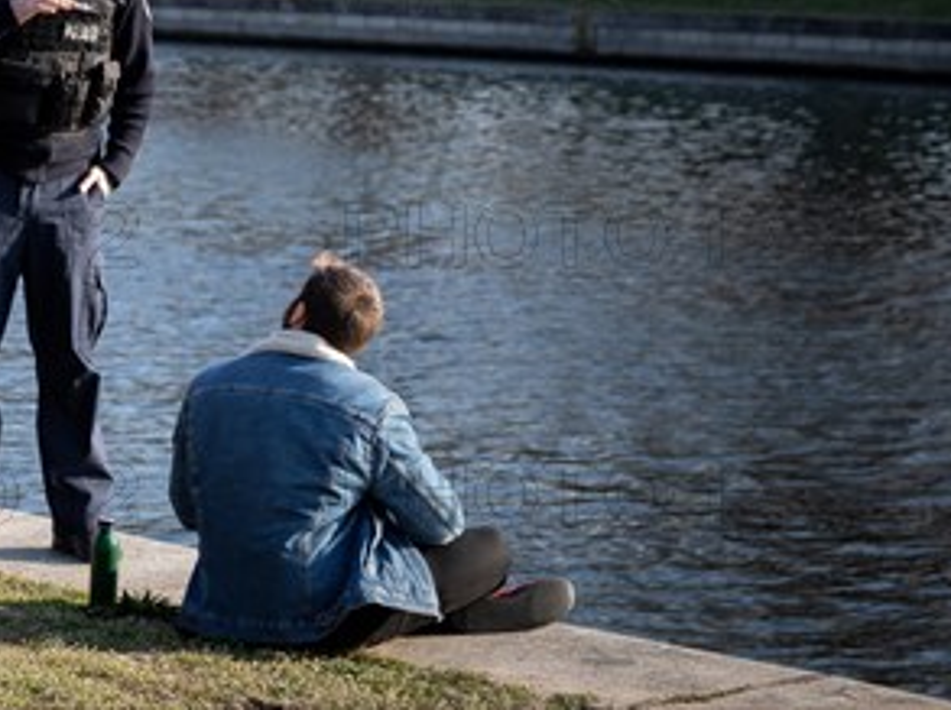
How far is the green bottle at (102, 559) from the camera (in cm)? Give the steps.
Edges: (107, 520), (103, 609)
Real size ≈ 26.4 cm
Apparent size = sqrt((107 - 103)^2 + (609 - 520)^2) = 89 px
Focal length ≈ 3170 px
Depth = focal length * real size / apparent size = 3170 * 26.4 / 89 = 940.3 cm
